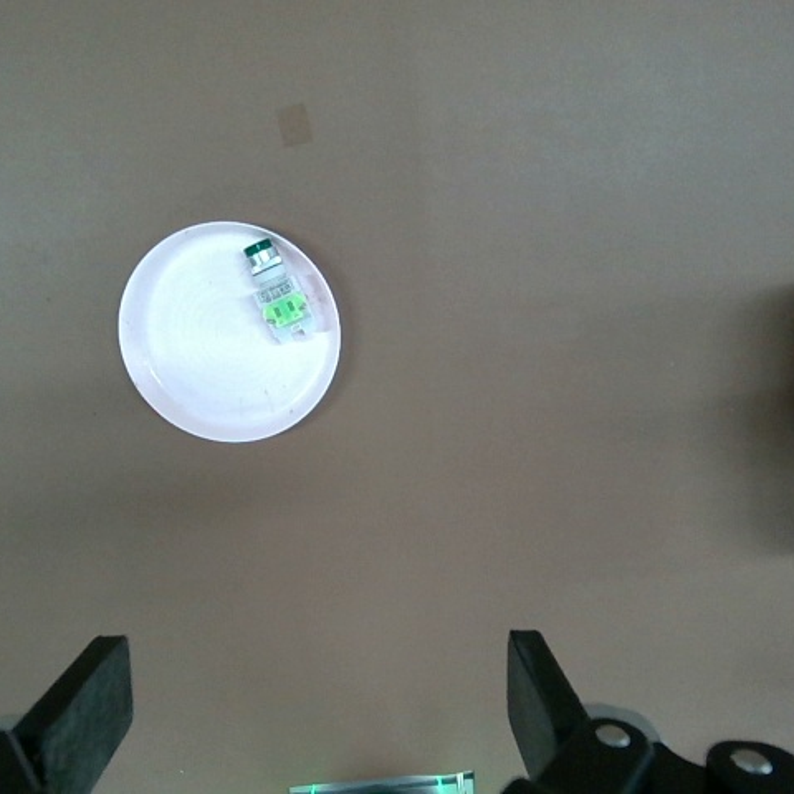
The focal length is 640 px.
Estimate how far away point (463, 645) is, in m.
0.63
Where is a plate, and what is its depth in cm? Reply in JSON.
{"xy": [205, 363], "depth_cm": 55.4}
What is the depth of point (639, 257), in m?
0.54
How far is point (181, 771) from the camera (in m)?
0.66
